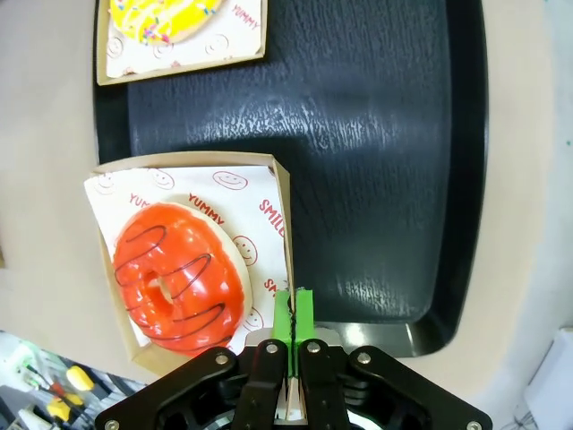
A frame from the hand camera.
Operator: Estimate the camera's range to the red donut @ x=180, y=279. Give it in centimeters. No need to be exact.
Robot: Roughly 15 centimeters
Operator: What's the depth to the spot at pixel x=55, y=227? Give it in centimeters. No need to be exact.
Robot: Roughly 29 centimeters
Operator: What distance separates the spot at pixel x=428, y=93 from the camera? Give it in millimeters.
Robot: Roughly 203 millimeters
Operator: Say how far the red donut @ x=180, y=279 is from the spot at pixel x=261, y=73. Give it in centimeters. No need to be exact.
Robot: Roughly 15 centimeters
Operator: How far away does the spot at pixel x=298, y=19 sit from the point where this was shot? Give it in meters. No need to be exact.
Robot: Roughly 0.20 meters
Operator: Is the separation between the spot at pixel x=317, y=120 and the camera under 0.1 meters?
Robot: No
